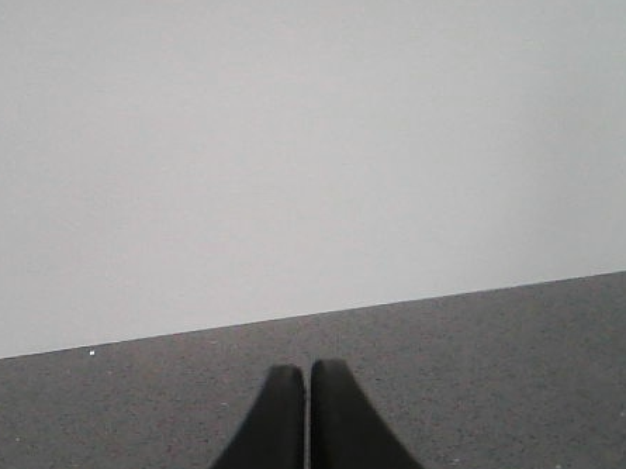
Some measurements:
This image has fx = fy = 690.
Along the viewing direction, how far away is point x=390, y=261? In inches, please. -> Approx. 26.6 in.
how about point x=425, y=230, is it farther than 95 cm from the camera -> No.
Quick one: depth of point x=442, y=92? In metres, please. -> Approx. 0.644 m.
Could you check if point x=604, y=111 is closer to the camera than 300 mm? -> No.
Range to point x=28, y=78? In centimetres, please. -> Approx. 58.9 cm.
